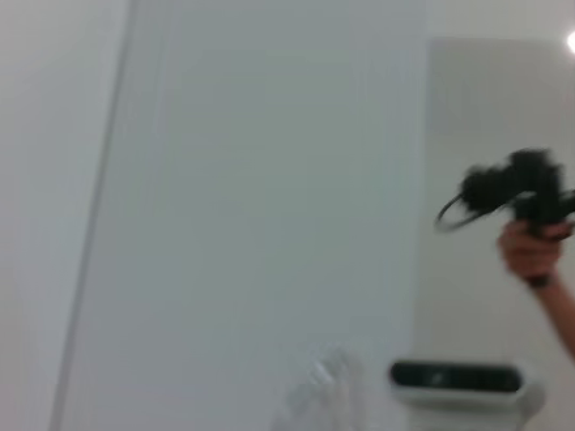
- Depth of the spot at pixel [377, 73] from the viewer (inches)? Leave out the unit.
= 39.0
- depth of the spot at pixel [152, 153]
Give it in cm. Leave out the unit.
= 100.1
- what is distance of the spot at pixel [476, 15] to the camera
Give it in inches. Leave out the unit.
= 80.7
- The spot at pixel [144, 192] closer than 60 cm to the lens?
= no
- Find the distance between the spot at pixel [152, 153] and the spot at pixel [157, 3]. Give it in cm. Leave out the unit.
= 22.5
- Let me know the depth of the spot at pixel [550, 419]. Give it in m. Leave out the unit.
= 1.832
